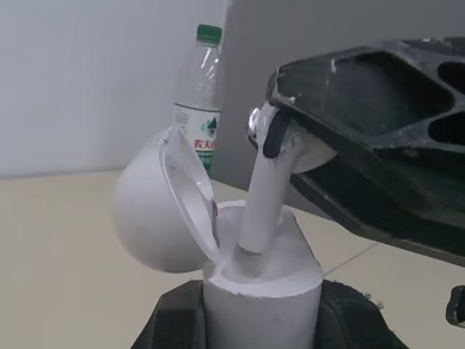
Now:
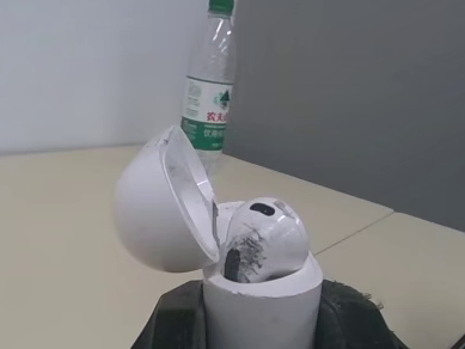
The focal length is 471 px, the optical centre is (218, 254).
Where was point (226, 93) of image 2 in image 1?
[213, 121]
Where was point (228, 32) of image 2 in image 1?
[216, 60]
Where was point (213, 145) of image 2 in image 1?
hidden
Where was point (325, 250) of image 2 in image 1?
hidden
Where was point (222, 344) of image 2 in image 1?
on the gripper
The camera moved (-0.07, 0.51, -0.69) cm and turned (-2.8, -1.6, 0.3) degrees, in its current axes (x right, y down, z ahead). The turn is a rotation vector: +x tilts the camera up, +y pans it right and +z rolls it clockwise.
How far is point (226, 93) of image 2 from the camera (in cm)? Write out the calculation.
Match in image 1: (213, 121)
Lens distortion: small
Without the rotation = (213, 121) rotated by (2.8, 1.6, -0.3) degrees = (225, 96)
Shift in y = 96 − 93 = 3 px, too small to triangulate
Estimated depth ≈ 66.9 cm
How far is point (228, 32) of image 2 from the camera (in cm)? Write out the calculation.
Match in image 1: (216, 60)
Lens distortion: small
Without the rotation = (216, 60) rotated by (2.8, 1.6, -0.3) degrees = (228, 32)
Shift in x = 228 − 228 = 0 px, too small to triangulate
Estimated depth ≈ 64.2 cm
